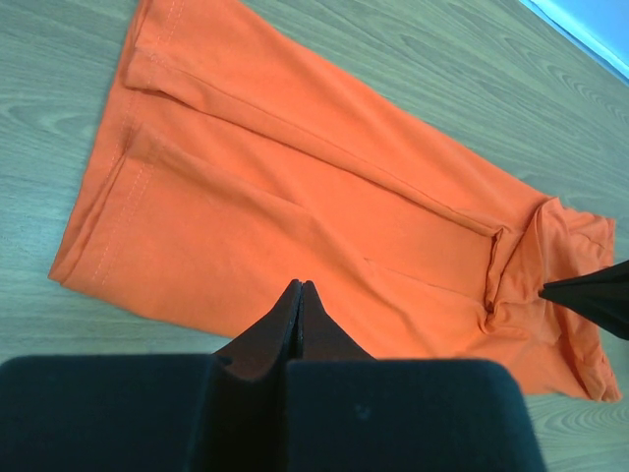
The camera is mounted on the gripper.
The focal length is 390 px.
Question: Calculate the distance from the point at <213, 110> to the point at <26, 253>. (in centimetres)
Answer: 14.3 cm

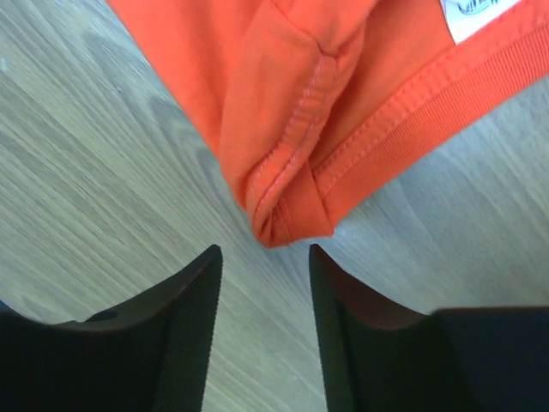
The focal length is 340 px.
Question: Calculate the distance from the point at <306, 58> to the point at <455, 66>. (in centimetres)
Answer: 5.9 cm

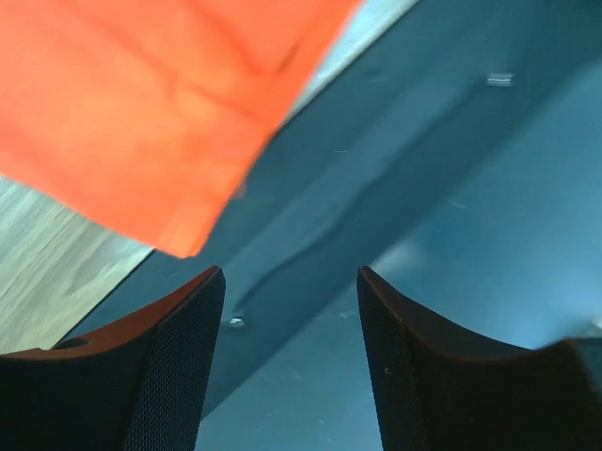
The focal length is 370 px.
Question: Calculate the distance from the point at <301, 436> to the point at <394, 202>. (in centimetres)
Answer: 23.9 cm

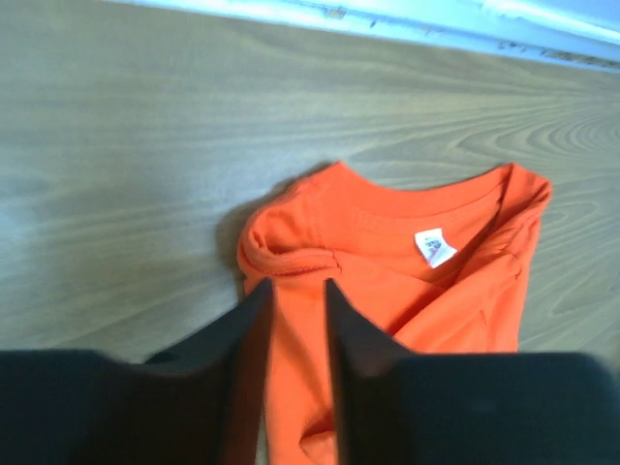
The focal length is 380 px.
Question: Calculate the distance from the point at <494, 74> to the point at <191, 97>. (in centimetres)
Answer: 23.3 cm

